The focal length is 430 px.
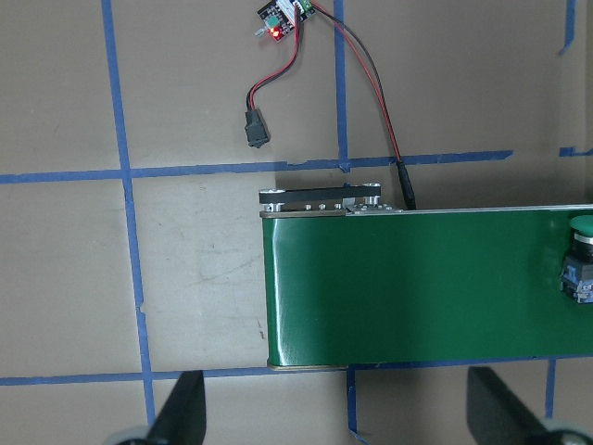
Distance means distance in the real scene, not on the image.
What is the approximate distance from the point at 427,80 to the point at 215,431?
0.474m

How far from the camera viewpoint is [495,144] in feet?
1.545

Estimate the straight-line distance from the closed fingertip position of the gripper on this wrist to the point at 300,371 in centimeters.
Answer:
36.9

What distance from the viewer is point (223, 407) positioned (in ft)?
1.694

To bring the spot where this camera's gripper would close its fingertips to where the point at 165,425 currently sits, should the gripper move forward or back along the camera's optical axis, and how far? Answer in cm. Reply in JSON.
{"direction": "back", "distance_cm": 4.7}

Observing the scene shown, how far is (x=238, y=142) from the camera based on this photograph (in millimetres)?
467

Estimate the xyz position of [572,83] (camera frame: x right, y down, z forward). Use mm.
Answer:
(295, -151, 462)

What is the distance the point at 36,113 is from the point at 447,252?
1.482 feet

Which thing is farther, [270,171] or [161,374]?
[161,374]

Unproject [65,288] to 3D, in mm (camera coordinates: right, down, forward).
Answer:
(-267, 74, 491)

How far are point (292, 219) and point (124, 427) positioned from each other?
1.125 ft

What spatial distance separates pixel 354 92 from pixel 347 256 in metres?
0.179

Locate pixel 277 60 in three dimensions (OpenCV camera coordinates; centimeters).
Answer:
(-2.3, -17.3, 45.4)

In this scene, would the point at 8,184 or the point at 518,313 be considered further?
the point at 8,184

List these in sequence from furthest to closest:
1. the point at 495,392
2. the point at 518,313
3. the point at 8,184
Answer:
the point at 8,184, the point at 518,313, the point at 495,392

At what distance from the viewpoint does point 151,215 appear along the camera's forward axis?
1.571ft

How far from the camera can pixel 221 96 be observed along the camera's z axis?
0.459 meters

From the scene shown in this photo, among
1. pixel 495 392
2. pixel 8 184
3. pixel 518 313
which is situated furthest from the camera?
pixel 8 184

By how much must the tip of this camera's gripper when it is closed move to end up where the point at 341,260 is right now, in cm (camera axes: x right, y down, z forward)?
(2.8, -2.2, 25.3)

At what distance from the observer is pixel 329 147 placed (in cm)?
46.9

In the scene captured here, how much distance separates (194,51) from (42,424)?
473mm

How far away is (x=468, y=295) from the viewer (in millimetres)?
421

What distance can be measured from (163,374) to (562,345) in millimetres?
437

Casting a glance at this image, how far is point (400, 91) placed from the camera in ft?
1.511

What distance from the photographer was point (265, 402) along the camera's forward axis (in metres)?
0.516

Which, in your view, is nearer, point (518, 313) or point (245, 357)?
point (518, 313)

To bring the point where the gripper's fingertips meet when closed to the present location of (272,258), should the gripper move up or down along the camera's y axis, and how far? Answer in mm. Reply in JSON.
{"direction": "up", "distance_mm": 25}
